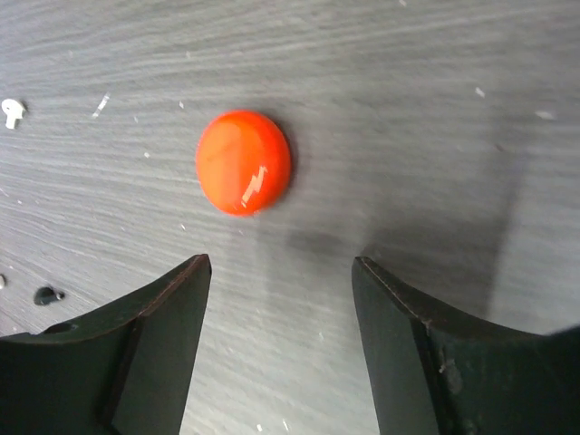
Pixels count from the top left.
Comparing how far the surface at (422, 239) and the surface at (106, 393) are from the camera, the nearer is the surface at (106, 393).
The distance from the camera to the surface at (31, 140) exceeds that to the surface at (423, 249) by 7 inches.
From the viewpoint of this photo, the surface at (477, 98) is 5 inches away.
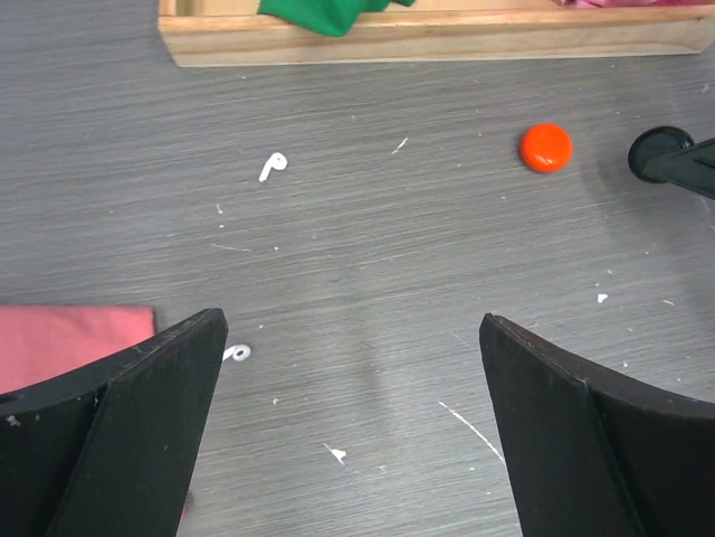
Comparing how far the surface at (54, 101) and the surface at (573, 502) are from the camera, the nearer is the surface at (573, 502).
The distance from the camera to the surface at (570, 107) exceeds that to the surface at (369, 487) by 4 inches.
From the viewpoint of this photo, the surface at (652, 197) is 17 inches away.
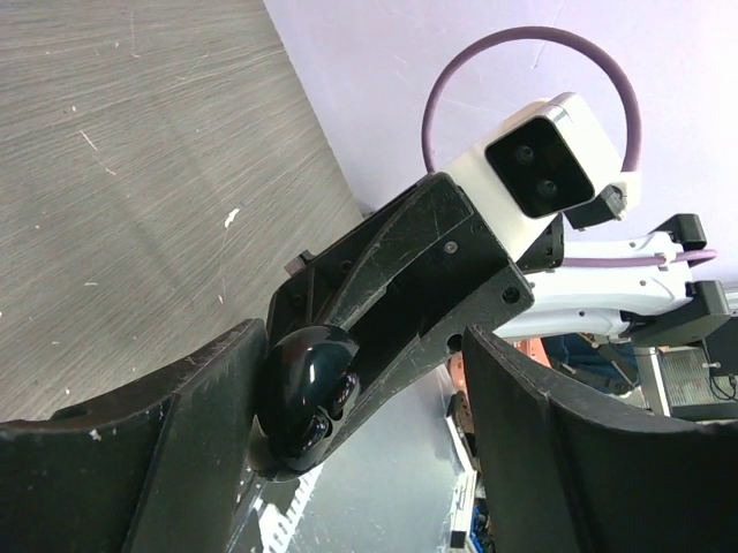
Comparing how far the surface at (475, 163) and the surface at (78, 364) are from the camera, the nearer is the surface at (475, 163).
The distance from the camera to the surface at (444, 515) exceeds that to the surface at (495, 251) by 23 inches.
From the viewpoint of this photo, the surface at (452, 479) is 33 inches away.
